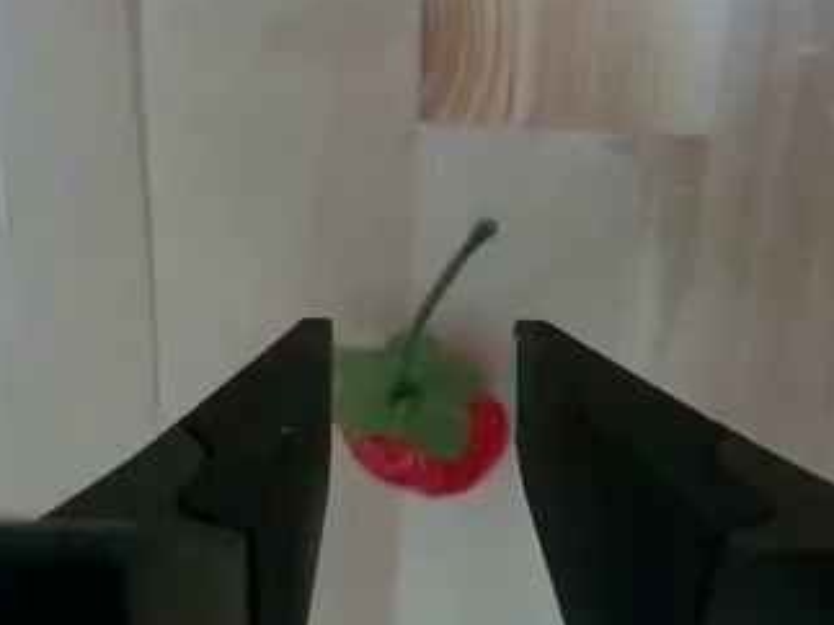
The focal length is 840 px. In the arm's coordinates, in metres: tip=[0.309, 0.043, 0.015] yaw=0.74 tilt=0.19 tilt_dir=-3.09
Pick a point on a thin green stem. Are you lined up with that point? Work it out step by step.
Thin green stem: at (484, 231)
Going straight down, the gripper lands at: (437, 285)
Error right in the image ≈ 0.007 m
Error up in the image ≈ 0.010 m
Image right, in the arm's axes = (cos(yaw), sin(yaw)) = (cos(0.74), sin(0.74)) = (0.738, 0.674)
Image up, in the arm's axes = (-sin(yaw), cos(yaw)) = (-0.674, 0.738)
Move = error right × image right + error up × image up = 0.007 × (0.738, 0.674) + 0.010 × (-0.674, 0.738) = (-0.002, 0.012) m
Target = tip + move = (0.309, 0.043) + (-0.002, 0.012) = (0.307, 0.055) m
Length of the move = √((-0.002)² + 0.012²) = 0.012 m
Lined up (within 0.02 m)? 0.012 < 0.02, so yes
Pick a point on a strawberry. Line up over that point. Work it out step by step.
Strawberry: at (422, 417)
Going straight down, the gripper lands at: (437, 285)
Error right in the image ≈ -0.002 m
Error up in the image ≈ -0.021 m
Image right, in the arm's axes = (cos(yaw), sin(yaw)) = (cos(0.74), sin(0.74)) = (0.738, 0.674)
Image up, in the arm's axes = (-sin(yaw), cos(yaw)) = (-0.674, 0.738)
Move = error right × image right + error up × image up = -0.002 × (0.738, 0.674) + (-0.021) × (-0.674, 0.738) = (0.013, -0.017) m
Target = tip + move = (0.309, 0.043) + (0.013, -0.017) = (0.322, 0.026) m
Length of the move = √(0.013² + (-0.017)²) = 0.021 m
Lined up to begin with (within 0.02 m)? 0.021 ≥ 0.02, so no
